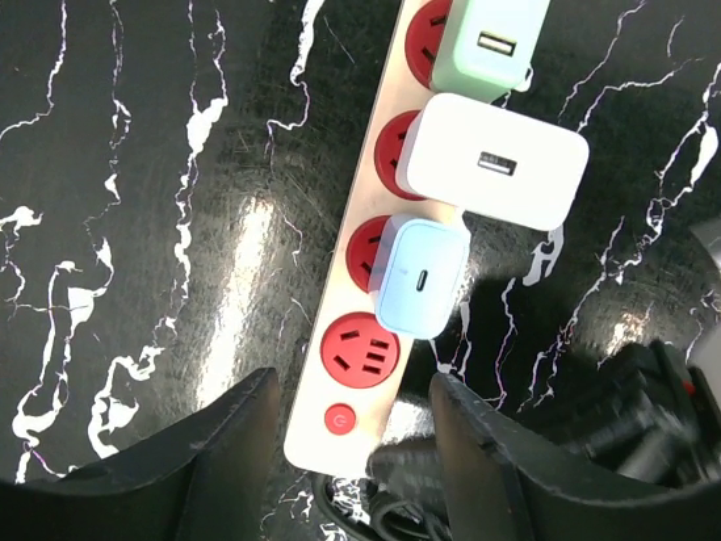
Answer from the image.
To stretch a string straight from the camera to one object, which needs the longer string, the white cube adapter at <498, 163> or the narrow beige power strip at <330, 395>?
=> the narrow beige power strip
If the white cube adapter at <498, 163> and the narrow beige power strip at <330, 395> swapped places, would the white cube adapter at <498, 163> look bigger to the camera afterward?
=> no
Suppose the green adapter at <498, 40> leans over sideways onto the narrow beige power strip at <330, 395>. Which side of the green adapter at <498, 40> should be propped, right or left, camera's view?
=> left
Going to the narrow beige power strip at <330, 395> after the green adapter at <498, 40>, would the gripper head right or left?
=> left
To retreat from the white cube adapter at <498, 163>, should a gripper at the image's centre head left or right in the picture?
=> left
